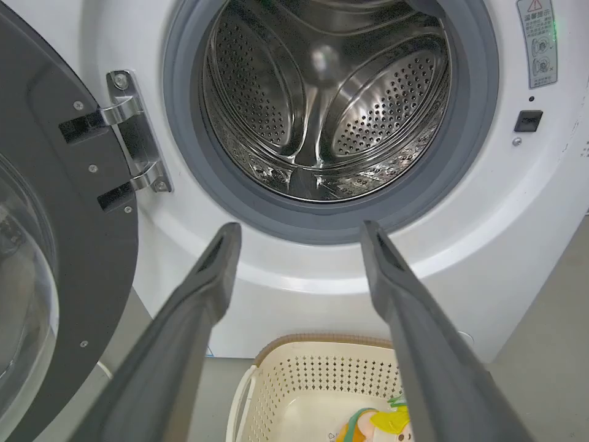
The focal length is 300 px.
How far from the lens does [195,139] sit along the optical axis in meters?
0.34

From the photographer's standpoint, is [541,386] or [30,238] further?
[541,386]

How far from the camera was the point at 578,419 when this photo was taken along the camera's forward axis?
47.3 centimetres

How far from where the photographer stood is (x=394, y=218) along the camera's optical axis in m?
0.38

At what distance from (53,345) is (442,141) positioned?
0.42m

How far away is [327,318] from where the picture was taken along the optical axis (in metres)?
0.49

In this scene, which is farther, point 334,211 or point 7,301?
point 334,211

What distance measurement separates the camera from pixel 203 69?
316mm

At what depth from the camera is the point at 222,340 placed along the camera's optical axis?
1.835 ft

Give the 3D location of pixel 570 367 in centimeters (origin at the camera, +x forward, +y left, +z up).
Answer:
(54.1, -53.3, -28.5)

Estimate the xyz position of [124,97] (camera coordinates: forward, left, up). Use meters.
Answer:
(0.311, 0.178, 0.128)

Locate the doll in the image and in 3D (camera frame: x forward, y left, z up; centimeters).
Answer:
(375, 423), at (40.4, -11.0, -27.6)

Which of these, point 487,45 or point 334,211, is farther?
point 334,211

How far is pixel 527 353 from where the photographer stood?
57.4 centimetres

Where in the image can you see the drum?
[323,104]

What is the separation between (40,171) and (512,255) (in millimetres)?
518

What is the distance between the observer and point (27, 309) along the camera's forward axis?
274mm

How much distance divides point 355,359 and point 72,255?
1.396 feet

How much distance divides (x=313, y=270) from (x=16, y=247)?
1.086 ft
